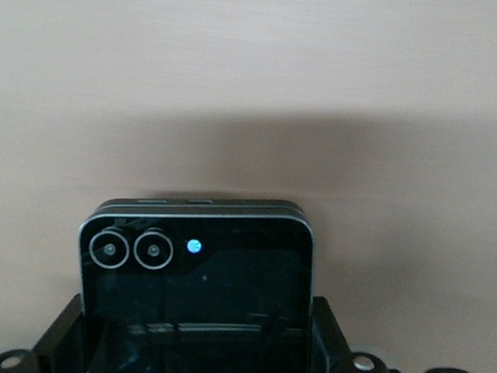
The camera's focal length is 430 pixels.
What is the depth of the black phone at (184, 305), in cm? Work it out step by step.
Actual size ≈ 7.1 cm
Opposite edges: (83, 305), (311, 305)
Size in pixels = 311 - 83 = 228 px
Depth = focal length · actual size / size in pixels = 430 · 7.1 / 228 = 13.4 cm
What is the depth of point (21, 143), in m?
0.177
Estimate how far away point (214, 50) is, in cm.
16.2
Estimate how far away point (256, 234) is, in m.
0.128
